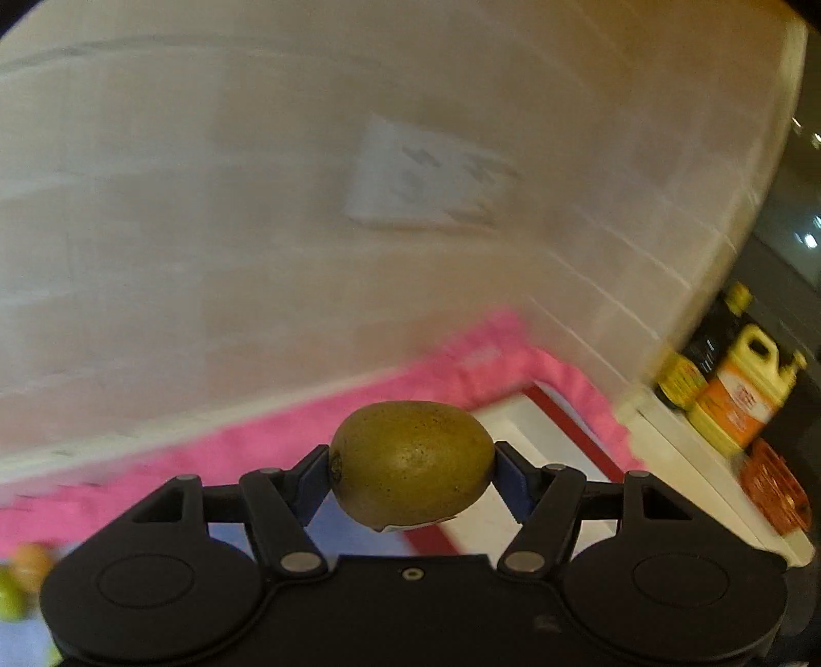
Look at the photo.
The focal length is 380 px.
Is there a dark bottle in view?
yes
